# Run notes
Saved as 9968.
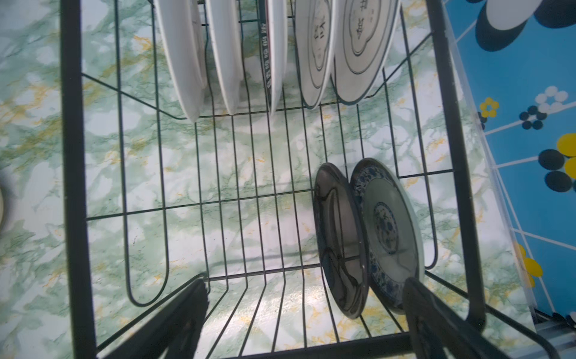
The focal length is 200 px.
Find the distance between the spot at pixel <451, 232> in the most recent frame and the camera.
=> 309 millimeters
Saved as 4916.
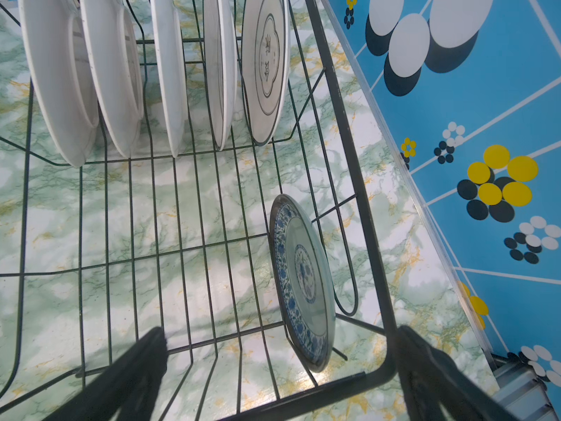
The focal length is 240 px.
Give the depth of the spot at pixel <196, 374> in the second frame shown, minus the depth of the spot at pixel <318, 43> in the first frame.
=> 35 millimeters
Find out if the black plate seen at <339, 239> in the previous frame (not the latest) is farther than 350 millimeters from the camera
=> no
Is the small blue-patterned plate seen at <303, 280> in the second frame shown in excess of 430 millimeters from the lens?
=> no
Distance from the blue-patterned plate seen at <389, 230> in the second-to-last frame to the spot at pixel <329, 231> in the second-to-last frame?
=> 69 millimeters
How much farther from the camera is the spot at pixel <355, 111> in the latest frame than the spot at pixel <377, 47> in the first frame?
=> 189 millimeters
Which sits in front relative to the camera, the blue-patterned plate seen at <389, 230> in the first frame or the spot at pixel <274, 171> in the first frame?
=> the blue-patterned plate seen at <389, 230> in the first frame
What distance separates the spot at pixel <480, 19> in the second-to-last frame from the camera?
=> 329 millimeters
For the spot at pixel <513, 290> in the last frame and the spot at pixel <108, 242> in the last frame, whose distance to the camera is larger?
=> the spot at pixel <513, 290> in the last frame
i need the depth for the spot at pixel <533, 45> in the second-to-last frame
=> 274 millimeters
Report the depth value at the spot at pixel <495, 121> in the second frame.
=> 292 millimeters
